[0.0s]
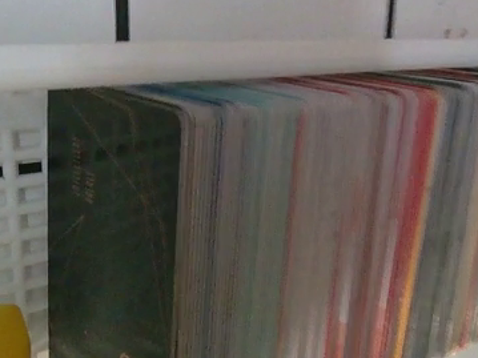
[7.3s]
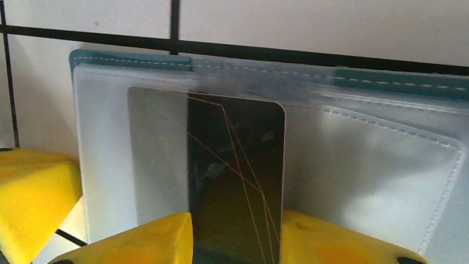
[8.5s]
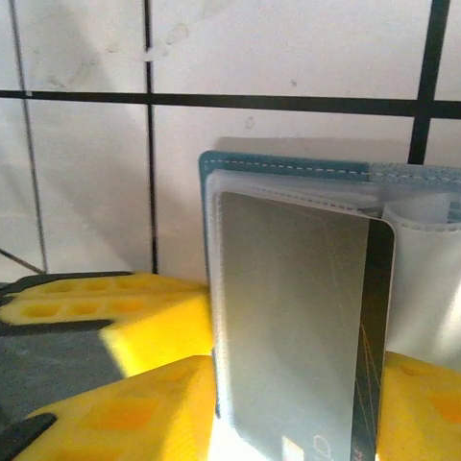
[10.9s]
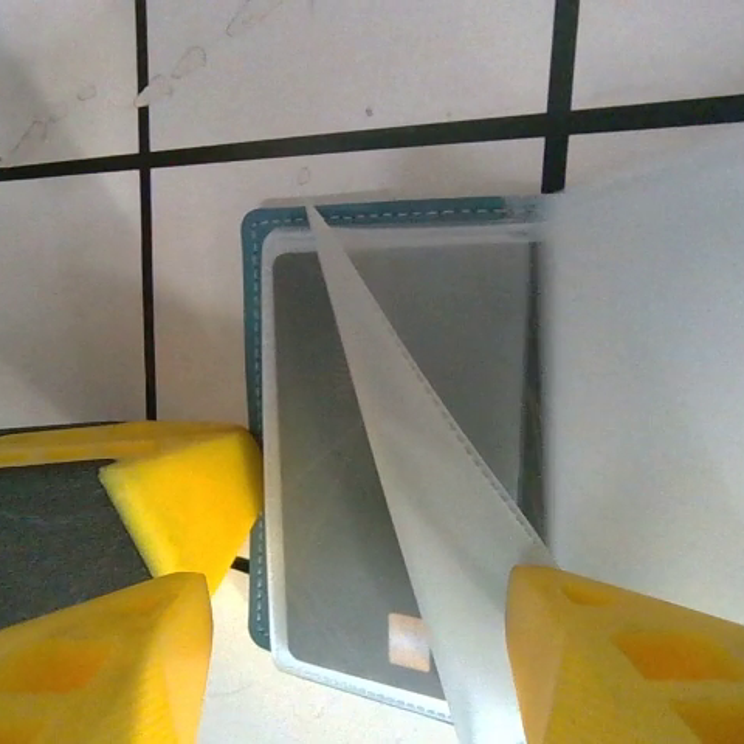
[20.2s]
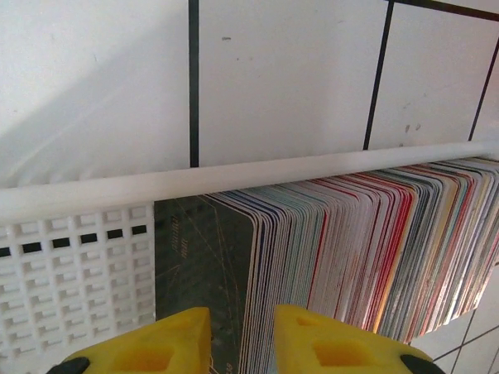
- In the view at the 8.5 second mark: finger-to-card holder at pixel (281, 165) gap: 6 cm.
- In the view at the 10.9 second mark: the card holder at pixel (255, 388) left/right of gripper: Left.
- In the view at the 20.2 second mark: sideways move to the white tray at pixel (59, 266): Left by 7 cm.
